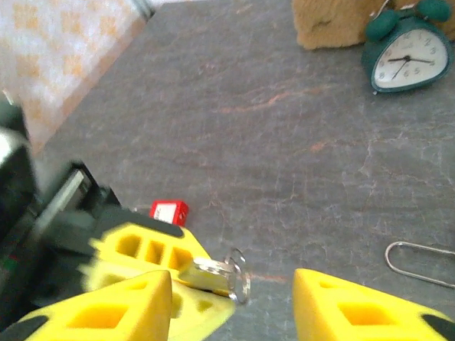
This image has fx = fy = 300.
<question>If a scanner swept across the photo starting from its right edge, which would it reach first, the alarm clock @ (407, 54) or the red padlock @ (172, 212)?</question>
<answer>The alarm clock</answer>
<question>If you cut the photo vertically between the alarm clock @ (407, 54) and the red padlock @ (172, 212), would the red padlock @ (172, 212) be on the left-hand piece?</question>
<answer>Yes</answer>
<question>If the plush toy @ (332, 18) were shoved to the right across the picture, would it head toward the edge or the middle?</question>
<answer>The edge</answer>
